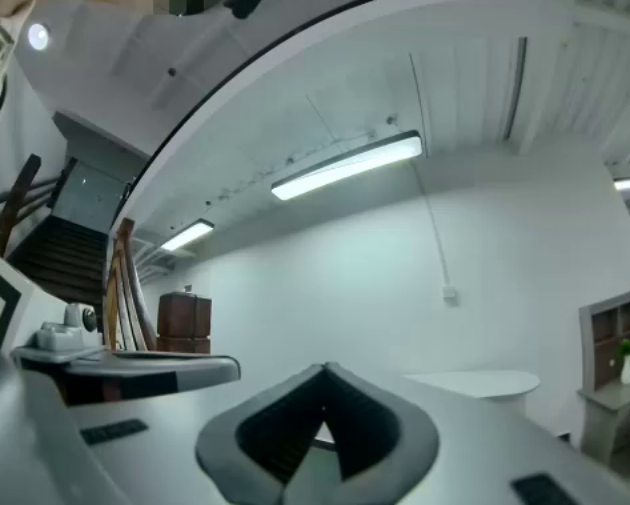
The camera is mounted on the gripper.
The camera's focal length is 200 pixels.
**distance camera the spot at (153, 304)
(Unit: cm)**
357.1 cm.

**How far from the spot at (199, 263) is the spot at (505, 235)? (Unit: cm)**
371.4 cm.

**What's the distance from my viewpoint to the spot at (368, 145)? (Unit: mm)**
1209 mm.

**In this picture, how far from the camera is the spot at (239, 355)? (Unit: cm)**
203.0 cm.

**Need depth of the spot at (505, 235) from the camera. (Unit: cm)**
113.6 cm.

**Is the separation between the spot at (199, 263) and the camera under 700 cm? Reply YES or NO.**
YES.

